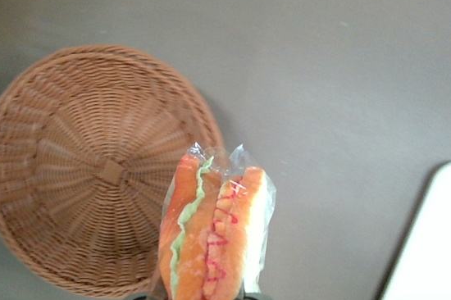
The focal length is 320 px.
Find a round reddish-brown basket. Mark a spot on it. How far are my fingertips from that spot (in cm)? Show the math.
Where the fingertips would meet: pixel (204, 278), depth ≈ 16.3 cm
Round reddish-brown basket: pixel (88, 134), depth ≈ 40.0 cm
Ahead = object depth - fingertip depth = 40.0 - 16.3 = 23.7 cm
Right of the fingertips ≈ -16.4 cm
Down from the fingertips ≈ -10.5 cm
Distance = √(ahead² + right² + down²) = √(23.7² + (-16.4)² + (-10.5)²) = 30.7 cm
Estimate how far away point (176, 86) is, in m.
0.34
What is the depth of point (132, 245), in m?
0.41
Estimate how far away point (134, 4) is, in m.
0.40
